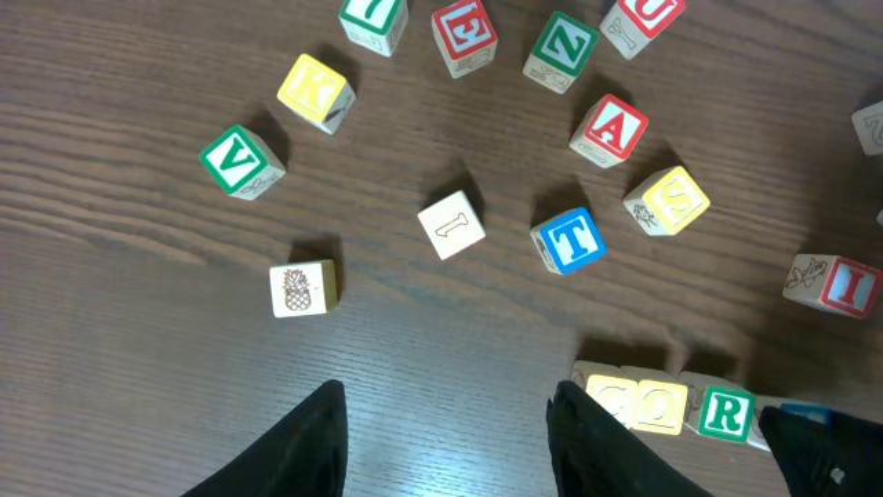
Q1. If the robot turned its wrist camera as little as possible so that the red-lettered cube @ [609, 133] ended up dead centre, would it turn left or right?
A1. right

Q2. Hauling the blue-lettered cube @ [569, 242] over to the yellow-faced cube @ [318, 94], which side of the blue-lettered cube @ [569, 242] is the leading side, left or right?
A2. left

